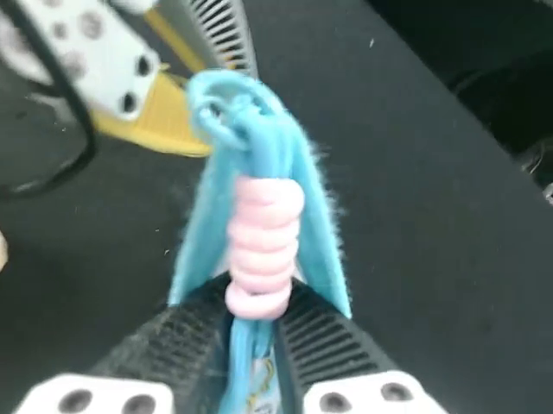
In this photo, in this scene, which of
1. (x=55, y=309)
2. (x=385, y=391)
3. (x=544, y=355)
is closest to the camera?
(x=385, y=391)

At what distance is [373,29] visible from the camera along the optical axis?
47.1 centimetres

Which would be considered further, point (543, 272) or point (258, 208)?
point (543, 272)

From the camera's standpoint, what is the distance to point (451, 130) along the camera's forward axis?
0.43 metres

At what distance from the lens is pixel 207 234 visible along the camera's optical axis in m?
0.11

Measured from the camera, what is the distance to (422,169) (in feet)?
1.29

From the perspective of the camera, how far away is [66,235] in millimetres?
264

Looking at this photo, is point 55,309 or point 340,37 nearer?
point 55,309

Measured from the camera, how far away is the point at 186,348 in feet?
0.29

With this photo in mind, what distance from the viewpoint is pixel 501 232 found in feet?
1.28

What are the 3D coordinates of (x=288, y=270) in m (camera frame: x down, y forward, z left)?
(0.018, 0.104, -0.004)

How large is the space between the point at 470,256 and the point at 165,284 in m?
0.27

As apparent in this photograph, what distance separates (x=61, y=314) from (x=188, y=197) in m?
0.12

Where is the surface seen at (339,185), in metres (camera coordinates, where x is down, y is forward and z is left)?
(-0.015, 0.353, -0.061)

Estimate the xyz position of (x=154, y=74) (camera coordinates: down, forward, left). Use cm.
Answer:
(-4.4, 13.4, 4.0)

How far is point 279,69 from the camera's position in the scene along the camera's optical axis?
396 millimetres

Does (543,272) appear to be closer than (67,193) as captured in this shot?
No

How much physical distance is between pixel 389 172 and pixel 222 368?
0.32 metres

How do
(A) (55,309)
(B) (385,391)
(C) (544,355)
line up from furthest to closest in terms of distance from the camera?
(C) (544,355), (A) (55,309), (B) (385,391)

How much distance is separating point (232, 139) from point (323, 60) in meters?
0.36

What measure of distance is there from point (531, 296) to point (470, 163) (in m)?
0.14

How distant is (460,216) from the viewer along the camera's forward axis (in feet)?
1.25
